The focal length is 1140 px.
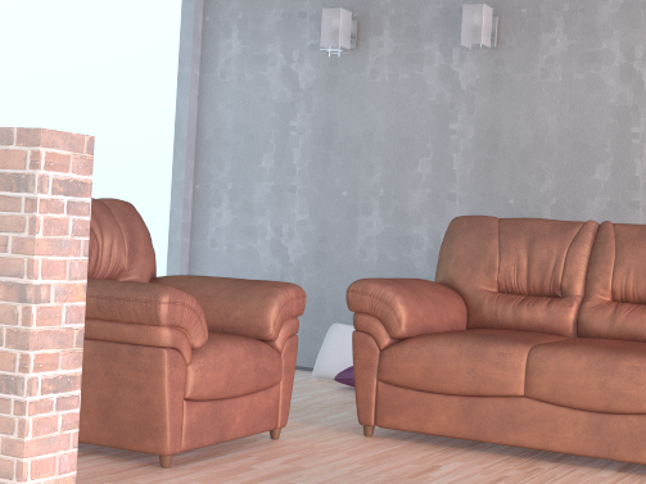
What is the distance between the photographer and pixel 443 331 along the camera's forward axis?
4.86 m

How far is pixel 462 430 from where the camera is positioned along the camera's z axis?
4459mm

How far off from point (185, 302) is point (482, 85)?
9.73ft

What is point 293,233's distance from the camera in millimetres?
6912

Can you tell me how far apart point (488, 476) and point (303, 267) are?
3.03 meters

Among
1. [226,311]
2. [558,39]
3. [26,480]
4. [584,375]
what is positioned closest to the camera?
[26,480]

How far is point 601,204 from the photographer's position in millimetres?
5960

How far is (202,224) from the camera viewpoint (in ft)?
23.8

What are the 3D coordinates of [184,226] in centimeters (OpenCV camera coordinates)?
(-86, -9, 723)

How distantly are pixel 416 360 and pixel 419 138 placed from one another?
2245mm

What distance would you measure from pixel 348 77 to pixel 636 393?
10.6 ft

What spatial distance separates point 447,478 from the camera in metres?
3.96

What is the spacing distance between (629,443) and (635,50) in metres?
2.55

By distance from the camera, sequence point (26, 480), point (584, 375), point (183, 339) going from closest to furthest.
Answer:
point (26, 480) < point (183, 339) < point (584, 375)

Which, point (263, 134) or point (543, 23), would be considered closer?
point (543, 23)

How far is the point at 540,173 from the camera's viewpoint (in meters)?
6.14

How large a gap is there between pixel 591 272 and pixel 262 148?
2.70 meters

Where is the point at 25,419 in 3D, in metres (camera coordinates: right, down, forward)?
(-0.76, 0.46, 3.02)

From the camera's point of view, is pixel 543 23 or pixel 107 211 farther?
pixel 543 23

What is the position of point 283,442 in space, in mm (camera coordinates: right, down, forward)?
(-154, 788, 4503)

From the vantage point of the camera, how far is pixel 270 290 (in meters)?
4.50

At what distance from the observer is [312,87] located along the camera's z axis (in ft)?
22.5

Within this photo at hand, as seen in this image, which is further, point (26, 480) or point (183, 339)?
point (183, 339)
